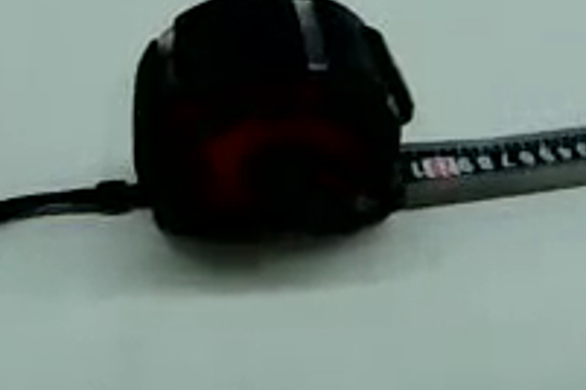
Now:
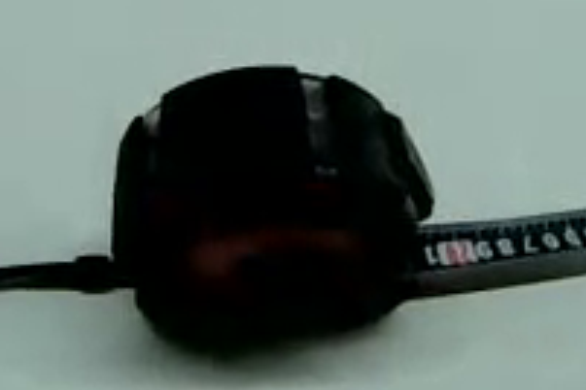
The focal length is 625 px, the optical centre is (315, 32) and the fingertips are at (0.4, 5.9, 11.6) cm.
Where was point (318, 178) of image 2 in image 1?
[311, 75]
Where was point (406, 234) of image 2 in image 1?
[391, 134]
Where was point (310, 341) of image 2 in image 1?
[308, 242]
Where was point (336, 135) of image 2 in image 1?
[326, 44]
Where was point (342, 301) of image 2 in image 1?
[336, 203]
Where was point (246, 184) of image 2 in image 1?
[251, 81]
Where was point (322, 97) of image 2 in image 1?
[312, 12]
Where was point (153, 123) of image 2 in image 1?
[167, 42]
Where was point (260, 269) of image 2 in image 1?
[263, 161]
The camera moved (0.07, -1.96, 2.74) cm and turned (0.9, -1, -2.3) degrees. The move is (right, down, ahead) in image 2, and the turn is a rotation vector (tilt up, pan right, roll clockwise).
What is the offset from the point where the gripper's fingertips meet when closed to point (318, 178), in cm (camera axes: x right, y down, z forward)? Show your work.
Same point in image 1: (311, 75)
Lens distortion: small
Corrected for the turn = (311, 75) rotated by (-0.9, 1, 2.3) degrees = (320, 85)
Disparity in y = 85 − 178 = -93 px
Pixels from centre = 85 − 32 = 53 px
Depth = (focal length × move down − pixels from centre × move ahead) / disparity = (625 × (-1.96) − 53 × 2.74) / (-93) = (-1225 − 145.22) / (-93) = -1370.22 / (-93) = 14.7 cm
Right of the camera = (x − centre x) × depth / focal length = (318 − 315) × 14.7 / 625 = 0.1 cm
Down from the camera = (y − centre y) × depth / focal length = (178 − 32) × 14.7 / 625 = 3.4 cm
Offset = (right, down, depth) − fingertips = (0.1, 3.4, 14.7) − (0.4, 5.9, 11.6) = (-0.3, -2.5, 3.1) cm
Between the fingers? no
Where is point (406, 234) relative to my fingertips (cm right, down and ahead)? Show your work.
Same point in image 1: (391, 134)
Lens distortion: too large to triangulate
Depth by eye ≈ 15.8 cm
Right of the camera ≈ 2.4 cm
Down from the camera ≈ 5.4 cm
Offset = (right, down, depth) − fingertips = (2.4, 5.4, 15.8) − (0.4, 5.9, 11.6) = (2.0, -0.5, 4.2) cm
Between the fingers? no
